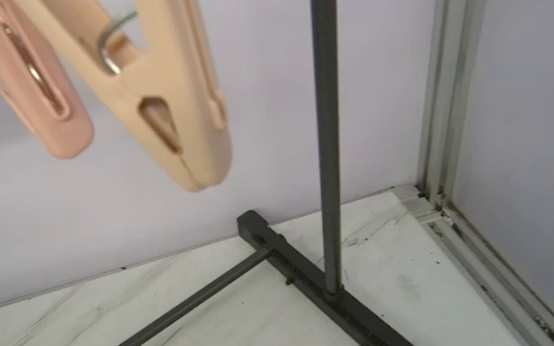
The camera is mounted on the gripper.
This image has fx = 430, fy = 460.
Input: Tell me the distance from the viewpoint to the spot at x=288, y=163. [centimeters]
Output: 55.3 cm
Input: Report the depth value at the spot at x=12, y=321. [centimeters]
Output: 47.4 cm
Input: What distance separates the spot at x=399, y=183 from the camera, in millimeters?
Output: 628 mm
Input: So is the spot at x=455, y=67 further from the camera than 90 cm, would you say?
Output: No
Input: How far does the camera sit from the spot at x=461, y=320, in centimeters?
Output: 45.2 cm
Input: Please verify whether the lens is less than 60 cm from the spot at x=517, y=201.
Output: Yes
